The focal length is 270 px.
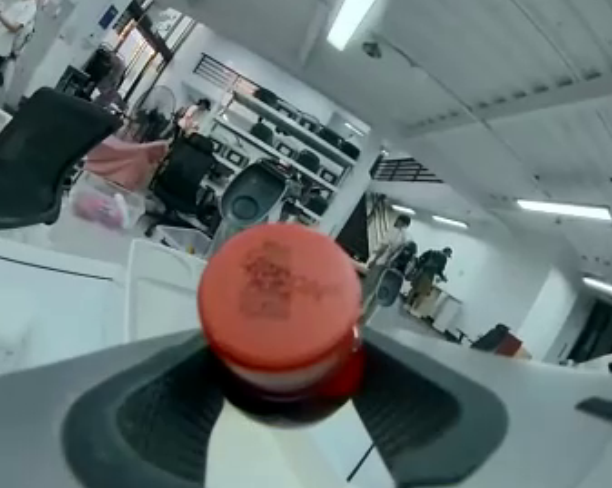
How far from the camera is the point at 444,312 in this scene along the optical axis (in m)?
5.363

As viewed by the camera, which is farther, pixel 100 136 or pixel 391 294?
pixel 391 294

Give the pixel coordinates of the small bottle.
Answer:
(282, 312)

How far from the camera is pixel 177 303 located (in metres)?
0.327

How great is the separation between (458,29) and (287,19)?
1.910 metres

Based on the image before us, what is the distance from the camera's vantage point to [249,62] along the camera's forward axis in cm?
427.5

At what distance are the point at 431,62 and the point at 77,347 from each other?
3.020 metres

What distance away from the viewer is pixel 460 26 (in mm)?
1556

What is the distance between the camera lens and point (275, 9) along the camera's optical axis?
2393mm

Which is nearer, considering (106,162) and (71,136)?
(71,136)

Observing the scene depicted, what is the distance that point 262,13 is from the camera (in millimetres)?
2553

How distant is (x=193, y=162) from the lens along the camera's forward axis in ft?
8.742

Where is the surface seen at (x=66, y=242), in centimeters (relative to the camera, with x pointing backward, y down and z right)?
(-145.8, 4.8, -158.5)

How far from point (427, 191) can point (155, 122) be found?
16.483 feet

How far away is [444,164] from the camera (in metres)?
3.994

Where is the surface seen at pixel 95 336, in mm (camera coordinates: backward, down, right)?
(-281, 124, -253)

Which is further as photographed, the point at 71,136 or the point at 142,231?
the point at 142,231

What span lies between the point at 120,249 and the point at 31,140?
138.5 cm
